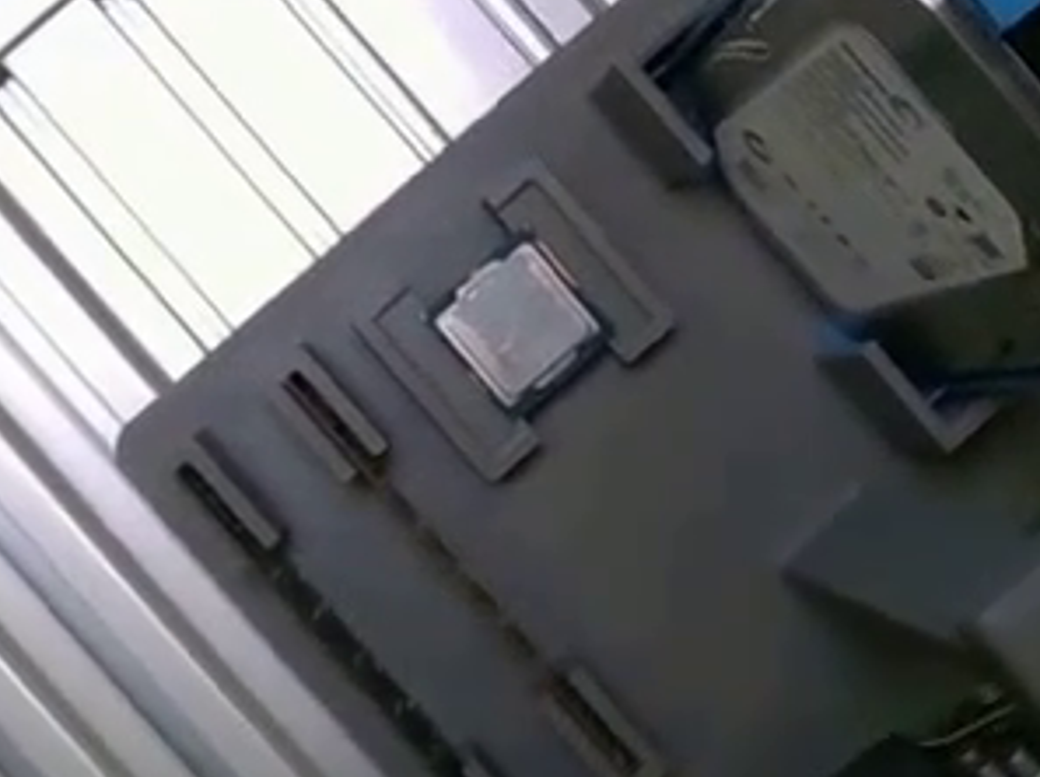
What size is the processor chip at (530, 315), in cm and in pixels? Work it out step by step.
Actual span ≈ 3.4 cm
Edges: (466, 367), (570, 284)
Span in pixels = √((570 - 466)² + (367 - 284)²) = 133 px
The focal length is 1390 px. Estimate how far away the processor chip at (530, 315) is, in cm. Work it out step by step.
Depth = focal length × actual span / span in pixels = 1390 × 3.4 / 133 = 35.5 cm
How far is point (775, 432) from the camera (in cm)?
37.1
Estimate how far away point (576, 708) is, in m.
0.354
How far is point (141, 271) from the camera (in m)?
0.379
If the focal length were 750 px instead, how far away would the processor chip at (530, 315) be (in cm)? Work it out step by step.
Depth = focal length × actual span / span in pixels = 750 × 3.4 / 133 = 19.2 cm
